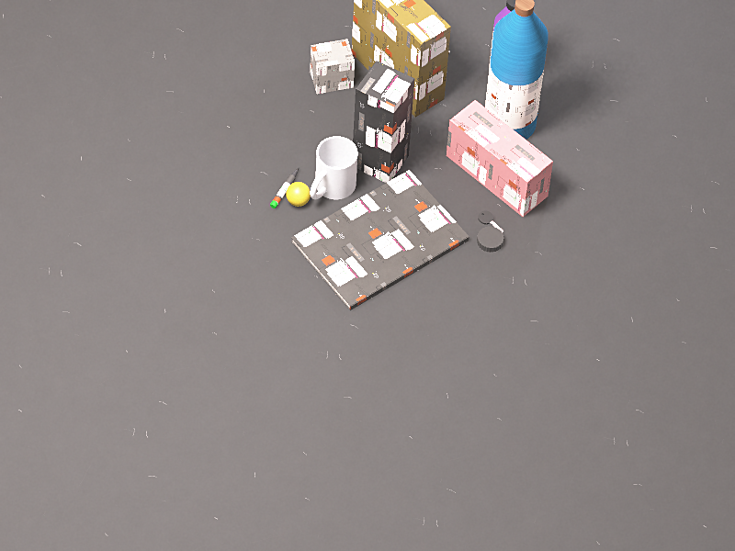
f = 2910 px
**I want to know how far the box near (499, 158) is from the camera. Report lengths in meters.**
About 4.69 m from the camera.

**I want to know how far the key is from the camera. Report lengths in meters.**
About 4.74 m from the camera.

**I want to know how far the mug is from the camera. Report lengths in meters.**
About 4.68 m from the camera.

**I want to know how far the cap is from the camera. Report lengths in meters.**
About 4.70 m from the camera.

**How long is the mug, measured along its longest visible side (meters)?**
0.10 m.

